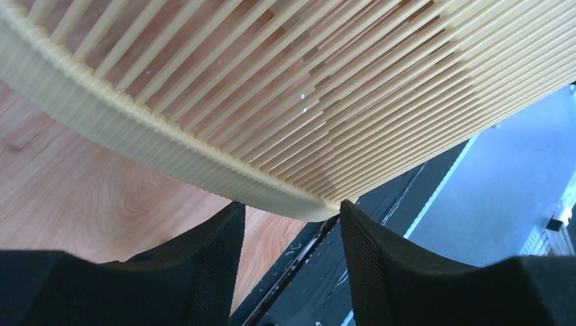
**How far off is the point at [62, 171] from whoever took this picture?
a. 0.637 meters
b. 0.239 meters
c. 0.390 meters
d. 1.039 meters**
b

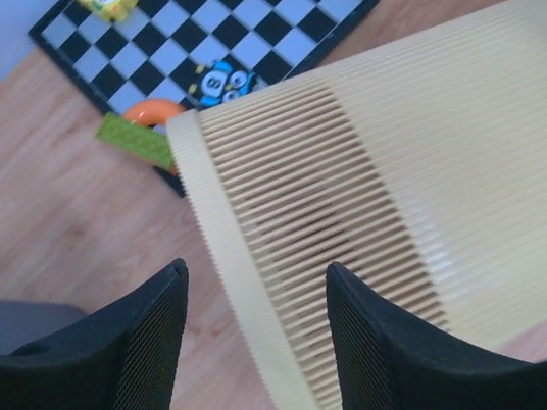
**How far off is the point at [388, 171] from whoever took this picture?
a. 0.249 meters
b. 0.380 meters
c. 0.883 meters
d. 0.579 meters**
a

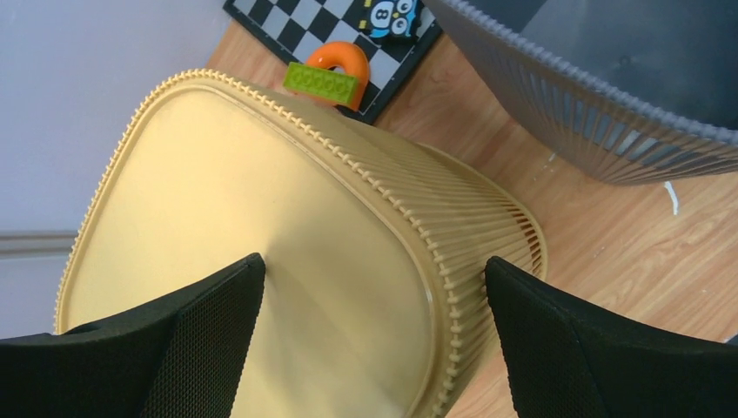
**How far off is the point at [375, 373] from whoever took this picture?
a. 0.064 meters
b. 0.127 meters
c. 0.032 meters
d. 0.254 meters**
b

